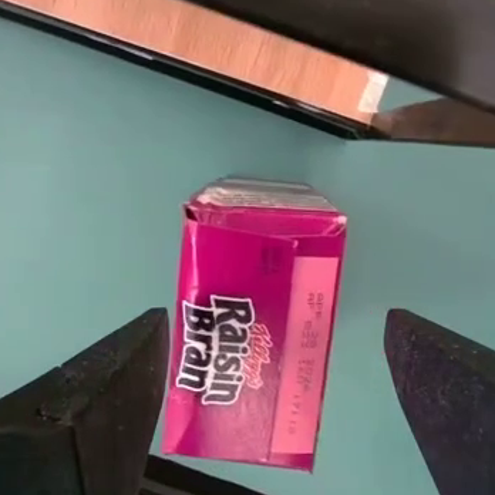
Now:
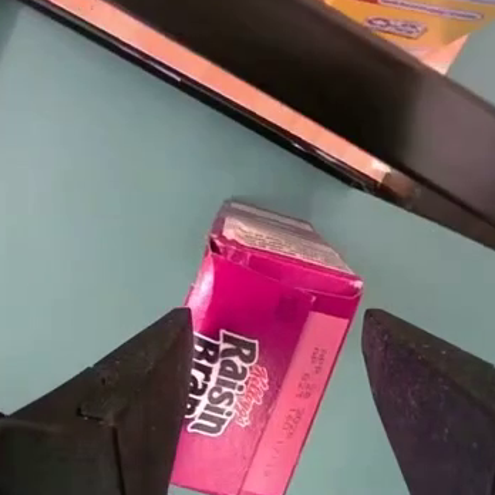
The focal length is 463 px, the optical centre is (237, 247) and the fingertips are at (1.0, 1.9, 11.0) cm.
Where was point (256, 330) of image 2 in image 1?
[247, 289]
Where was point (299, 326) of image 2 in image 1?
[288, 275]
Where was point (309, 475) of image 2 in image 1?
[337, 423]
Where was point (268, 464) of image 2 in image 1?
[291, 421]
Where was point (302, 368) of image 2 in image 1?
[302, 317]
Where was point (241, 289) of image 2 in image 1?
[223, 250]
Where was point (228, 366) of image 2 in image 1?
[227, 331]
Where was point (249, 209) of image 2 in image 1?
[242, 181]
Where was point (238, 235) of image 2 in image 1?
[214, 198]
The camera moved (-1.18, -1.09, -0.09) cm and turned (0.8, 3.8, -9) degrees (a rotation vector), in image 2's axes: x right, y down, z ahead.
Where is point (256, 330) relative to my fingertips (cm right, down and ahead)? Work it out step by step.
Same point in image 1: (247, 289)
Lens distortion: small
Corrected for the turn = (247, 289) rotated by (-0.8, -3.8, 9) degrees = (209, 294)
Disparity in x = 209 - 256 = -47 px
Pixels from centre = 209 - 237 = -28 px
Depth = (focal length * move right - pixels from centre * move ahead) / disparity = (463 * (-1.18) - (-28) * (-0.09)) / (-47) = (-546.34 - 2.52) / (-47) = -548.86 / (-47) = 11.7 cm
Right of the camera = (x - centre x) * depth / focal length = (256 - 237) * 11.7 / 463 = 0.5 cm
Down from the camera = (y - centre y) * depth / focal length = (330 - 247) * 11.7 / 463 = 2.1 cm
From the fingertips = (right, down, depth) - fingertips = (0.5, 2.1, 11.7) - (1.0, 1.9, 11.0) = (-0.5, 0.2, 0.7) cm
Between the fingers? maybe
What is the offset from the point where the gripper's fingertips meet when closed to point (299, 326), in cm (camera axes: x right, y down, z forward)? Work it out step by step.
Same point in image 1: (288, 275)
Lens distortion: small
Corrected for the turn = (288, 275) rotated by (-0.8, -3.8, 9) degrees = (252, 287)
Disparity in x = 252 - 299 = -47 px
Pixels from centre = 252 - 237 = 15 px
Depth = (focal length * move right - pixels from centre * move ahead) / disparity = (463 * (-1.18) - 15 * (-0.09)) / (-47) = (-546.34 - (-1.35)) / (-47) = -544.99 / (-47) = 11.6 cm
Right of the camera = (x - centre x) * depth / focal length = (299 - 237) * 11.6 / 463 = 1.6 cm
Down from the camera = (y - centre y) * depth / focal length = (326 - 247) * 11.6 / 463 = 2.0 cm
From the fingertips = (right, down, depth) - fingertips = (1.6, 2.0, 11.6) - (1.0, 1.9, 11.0) = (0.6, 0.1, 0.6) cm
Between the fingers? maybe
